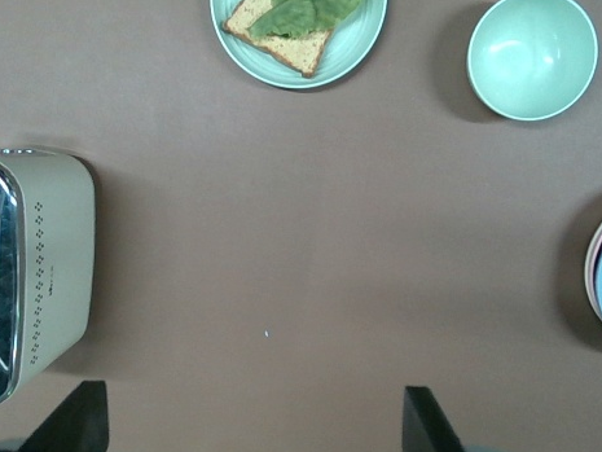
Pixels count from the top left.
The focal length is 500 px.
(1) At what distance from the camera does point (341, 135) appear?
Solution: About 0.598 m
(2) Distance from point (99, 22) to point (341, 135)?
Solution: About 0.318 m
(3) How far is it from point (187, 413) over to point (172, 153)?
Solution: About 0.339 m
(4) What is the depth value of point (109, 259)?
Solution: About 0.628 m
